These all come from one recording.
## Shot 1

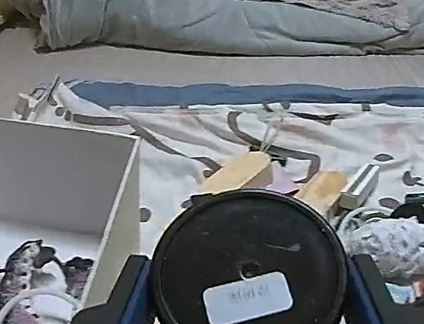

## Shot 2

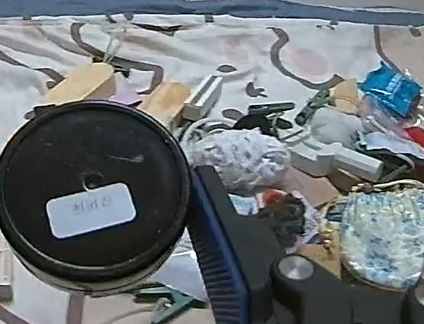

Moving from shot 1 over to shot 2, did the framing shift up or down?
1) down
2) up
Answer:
1
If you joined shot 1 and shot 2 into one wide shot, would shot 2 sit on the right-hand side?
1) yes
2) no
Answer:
1
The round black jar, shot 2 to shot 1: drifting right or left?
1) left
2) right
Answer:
2
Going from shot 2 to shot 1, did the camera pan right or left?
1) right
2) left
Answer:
2
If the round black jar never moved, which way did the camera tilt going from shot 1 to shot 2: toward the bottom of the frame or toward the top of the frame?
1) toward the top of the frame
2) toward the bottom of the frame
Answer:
2
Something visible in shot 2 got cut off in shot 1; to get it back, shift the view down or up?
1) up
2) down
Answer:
2
